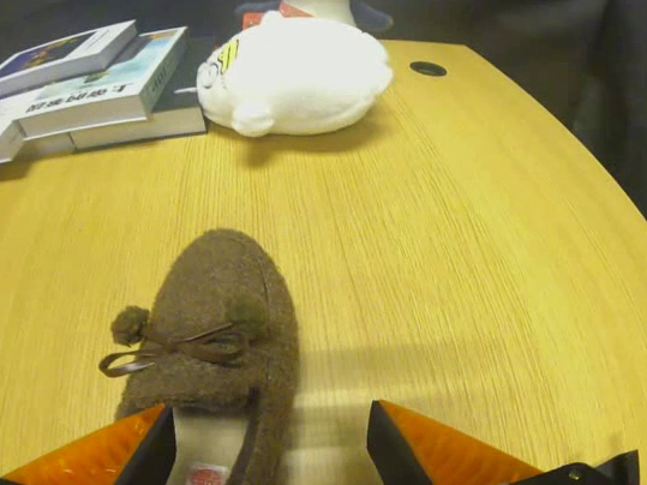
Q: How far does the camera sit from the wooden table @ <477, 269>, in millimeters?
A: 282mm.
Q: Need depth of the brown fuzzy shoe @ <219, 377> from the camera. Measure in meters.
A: 0.159m.
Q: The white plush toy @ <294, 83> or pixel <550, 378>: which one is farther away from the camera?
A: The white plush toy @ <294, 83>.
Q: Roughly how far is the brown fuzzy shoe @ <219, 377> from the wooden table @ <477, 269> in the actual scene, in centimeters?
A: 20.8cm.
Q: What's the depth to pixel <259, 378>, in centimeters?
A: 17.2cm.
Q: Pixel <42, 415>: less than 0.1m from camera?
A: No.
